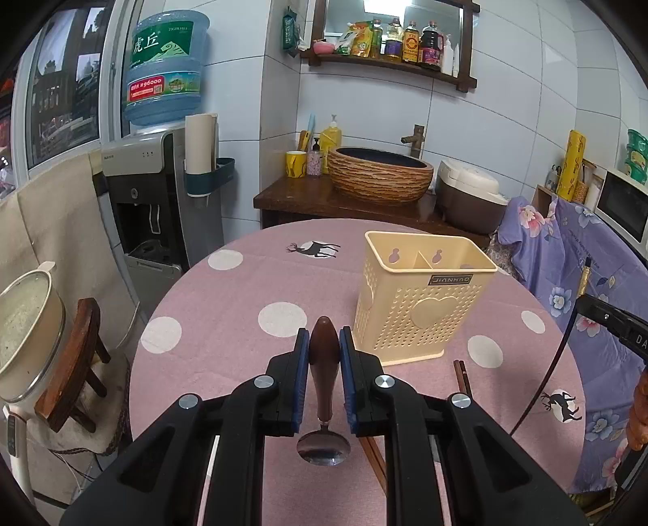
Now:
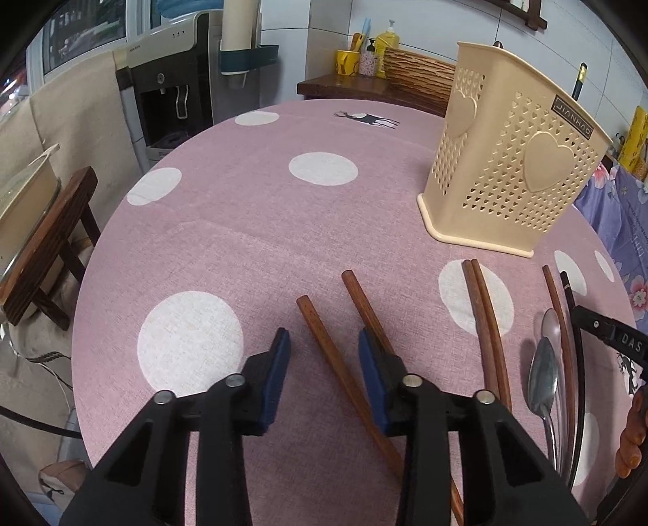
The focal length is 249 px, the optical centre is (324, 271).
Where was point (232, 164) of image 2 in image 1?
[217, 319]
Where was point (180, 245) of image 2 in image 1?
[200, 390]
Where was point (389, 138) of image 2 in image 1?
[331, 273]
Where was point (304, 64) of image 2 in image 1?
[258, 176]
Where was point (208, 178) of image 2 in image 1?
[203, 333]
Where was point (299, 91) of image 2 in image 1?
[255, 206]
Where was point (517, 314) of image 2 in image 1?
hidden
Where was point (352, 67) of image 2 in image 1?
[300, 169]
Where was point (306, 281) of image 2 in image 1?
hidden
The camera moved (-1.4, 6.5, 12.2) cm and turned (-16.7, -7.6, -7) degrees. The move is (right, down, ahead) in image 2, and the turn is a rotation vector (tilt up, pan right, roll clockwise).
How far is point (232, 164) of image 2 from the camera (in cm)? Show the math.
Match in image 1: (217, 319)
Lens distortion: too large to triangulate
Estimated depth ≈ 23.1 cm
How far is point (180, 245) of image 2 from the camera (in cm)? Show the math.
Match in image 1: (200, 390)
Lens distortion: too large to triangulate
Estimated depth ≈ 16.2 cm
